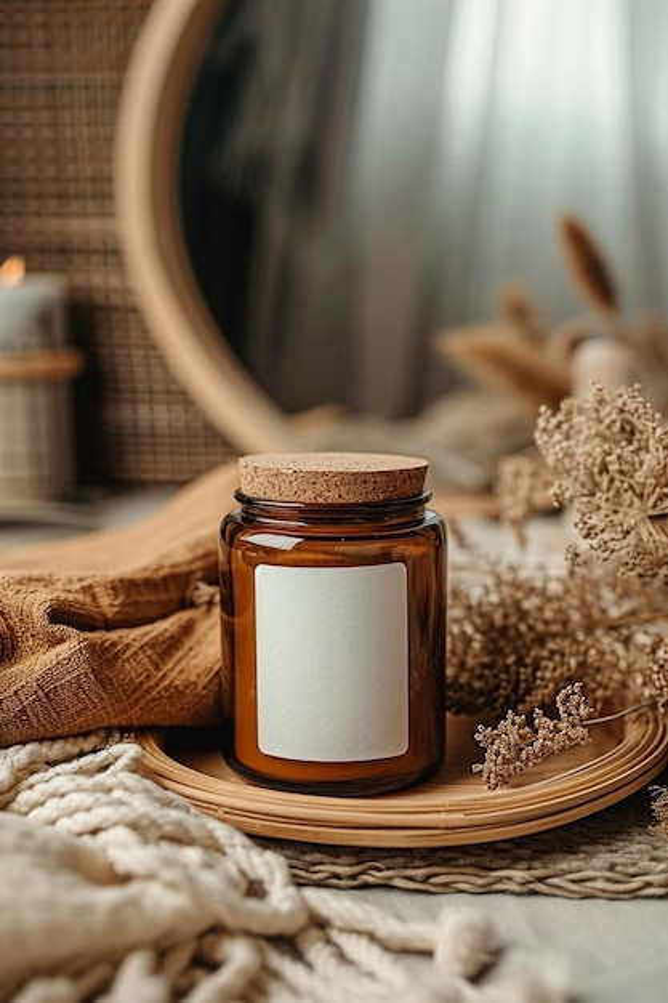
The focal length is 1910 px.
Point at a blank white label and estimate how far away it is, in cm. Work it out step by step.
Position in the image: (332, 662)
Opposite edges: (329, 567), (335, 761)
Size in the image = √((335 − 329)² + (761 − 567)²) = 194 px
Actual size ≈ 6.7 cm
Depth = focal length × actual size ÷ size in the image = 1910 × 6.7 ÷ 194 = 66.0 cm
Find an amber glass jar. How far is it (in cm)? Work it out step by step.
Position in the image: (335, 624)
Opposite edges: (329, 454), (338, 793)
Size in the image = √((338 − 329)² + (793 − 454)²) = 339 px
Actual size ≈ 11.7 cm
Depth = focal length × actual size ÷ size in the image = 1910 × 11.7 ÷ 339 = 65.9 cm
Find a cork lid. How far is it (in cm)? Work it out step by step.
Position in the image: (332, 476)
Opposite edges: (239, 475), (423, 478)
Size in the image = √((423 − 239)² + (478 − 475)²) = 184 px
Actual size ≈ 6.3 cm
Depth = focal length × actual size ÷ size in the image = 1910 × 6.3 ÷ 184 = 65.4 cm
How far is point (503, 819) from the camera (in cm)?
64.1
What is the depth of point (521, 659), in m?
0.747
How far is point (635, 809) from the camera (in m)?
0.679
